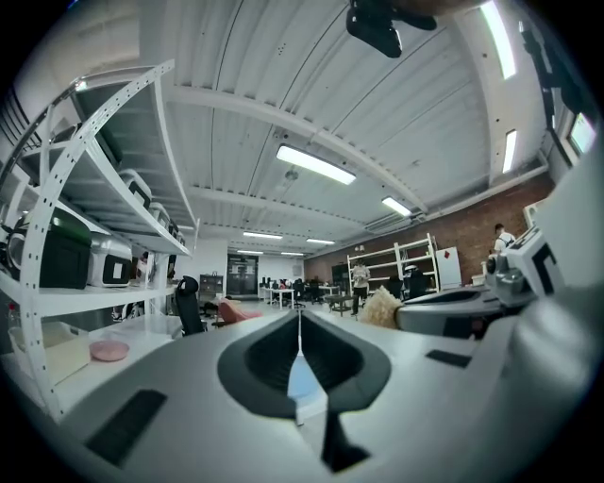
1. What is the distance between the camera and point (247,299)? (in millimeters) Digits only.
5119
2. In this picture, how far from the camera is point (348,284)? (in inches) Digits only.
194.8
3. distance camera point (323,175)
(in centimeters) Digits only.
244.1
